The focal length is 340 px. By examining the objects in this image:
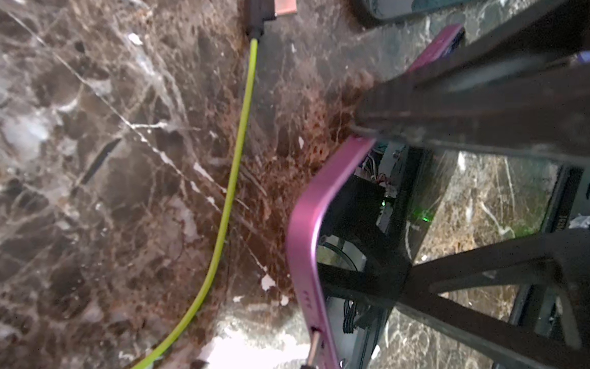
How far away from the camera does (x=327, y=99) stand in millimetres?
158

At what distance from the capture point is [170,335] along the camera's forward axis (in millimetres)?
112

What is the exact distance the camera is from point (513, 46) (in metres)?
0.088

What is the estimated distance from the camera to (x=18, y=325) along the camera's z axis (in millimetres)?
93

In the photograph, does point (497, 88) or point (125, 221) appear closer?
point (497, 88)

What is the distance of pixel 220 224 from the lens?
12.3cm

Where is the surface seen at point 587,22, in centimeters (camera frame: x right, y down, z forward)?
(7.0, -3.6, 8.4)

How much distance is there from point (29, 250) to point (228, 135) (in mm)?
70

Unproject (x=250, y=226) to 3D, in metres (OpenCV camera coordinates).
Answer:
(-0.017, 0.016, 0.132)

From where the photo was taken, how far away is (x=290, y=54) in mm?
151

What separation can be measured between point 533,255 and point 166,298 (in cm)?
13.7

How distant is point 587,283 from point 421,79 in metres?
0.094

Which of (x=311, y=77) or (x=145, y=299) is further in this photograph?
(x=311, y=77)

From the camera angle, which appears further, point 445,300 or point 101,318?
point 445,300

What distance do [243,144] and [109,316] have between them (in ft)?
0.223

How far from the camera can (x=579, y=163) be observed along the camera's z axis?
0.063 metres

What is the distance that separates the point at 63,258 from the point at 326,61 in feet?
0.410

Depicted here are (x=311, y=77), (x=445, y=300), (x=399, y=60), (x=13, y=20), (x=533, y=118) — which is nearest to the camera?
(x=533, y=118)

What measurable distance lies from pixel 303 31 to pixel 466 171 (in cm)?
12.7

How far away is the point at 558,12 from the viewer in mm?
84

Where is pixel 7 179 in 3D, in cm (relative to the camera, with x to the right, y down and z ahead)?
(-7.9, -0.1, 9.6)

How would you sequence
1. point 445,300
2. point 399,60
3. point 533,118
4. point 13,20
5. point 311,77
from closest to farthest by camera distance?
point 533,118 → point 13,20 → point 445,300 → point 311,77 → point 399,60

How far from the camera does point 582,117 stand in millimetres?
59
